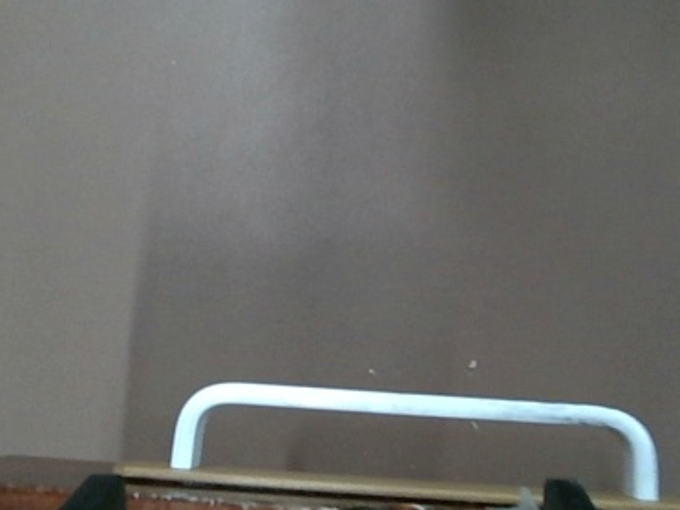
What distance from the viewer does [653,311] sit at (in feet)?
1.250

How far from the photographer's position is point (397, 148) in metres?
0.401

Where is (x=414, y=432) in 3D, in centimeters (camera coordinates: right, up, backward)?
(4.1, -9.6, -38.3)

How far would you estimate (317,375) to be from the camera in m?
0.391

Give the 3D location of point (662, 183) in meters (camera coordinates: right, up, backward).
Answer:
(0.182, 0.040, -0.388)

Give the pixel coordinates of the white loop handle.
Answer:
[410, 404]

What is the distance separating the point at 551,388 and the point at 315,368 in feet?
0.424

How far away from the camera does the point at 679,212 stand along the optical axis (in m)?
0.386

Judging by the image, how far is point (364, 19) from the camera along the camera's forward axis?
411 mm

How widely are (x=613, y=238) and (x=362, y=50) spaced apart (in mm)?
178

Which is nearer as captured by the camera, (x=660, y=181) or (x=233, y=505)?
(x=233, y=505)

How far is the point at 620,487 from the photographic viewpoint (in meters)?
0.373

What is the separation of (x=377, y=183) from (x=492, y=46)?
0.104 m

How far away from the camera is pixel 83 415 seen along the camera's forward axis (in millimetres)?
398

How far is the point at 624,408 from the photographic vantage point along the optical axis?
37.7 centimetres

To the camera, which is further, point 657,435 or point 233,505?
point 657,435

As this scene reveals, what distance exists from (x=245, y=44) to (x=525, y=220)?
190 millimetres
